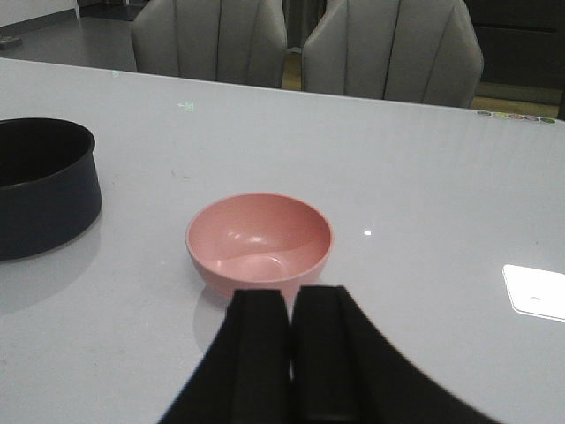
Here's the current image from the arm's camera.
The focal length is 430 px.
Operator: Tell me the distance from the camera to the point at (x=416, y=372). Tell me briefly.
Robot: Looks like 7.9 centimetres.
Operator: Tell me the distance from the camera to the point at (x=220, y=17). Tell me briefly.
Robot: Looks like 135.3 centimetres.
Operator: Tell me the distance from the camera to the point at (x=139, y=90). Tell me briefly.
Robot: Looks like 87.7 centimetres.
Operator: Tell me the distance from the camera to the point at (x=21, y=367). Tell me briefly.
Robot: Looks like 33.9 centimetres.
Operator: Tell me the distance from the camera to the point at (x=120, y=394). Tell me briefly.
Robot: Looks like 32.3 centimetres.
